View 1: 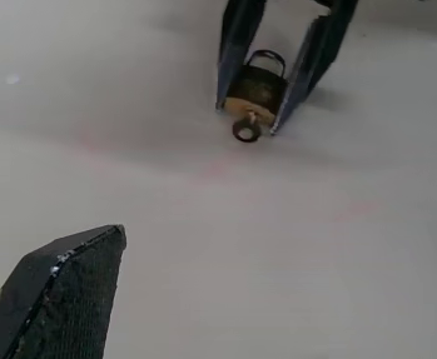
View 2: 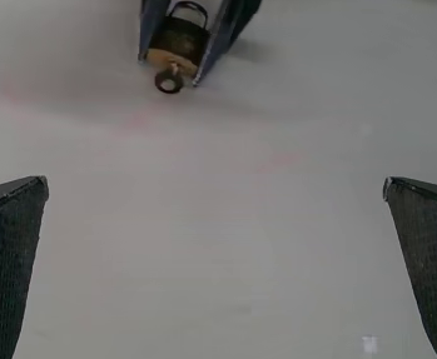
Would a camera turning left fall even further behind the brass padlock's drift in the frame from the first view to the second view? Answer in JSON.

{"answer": "no"}

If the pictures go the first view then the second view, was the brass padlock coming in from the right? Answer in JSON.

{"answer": "yes"}

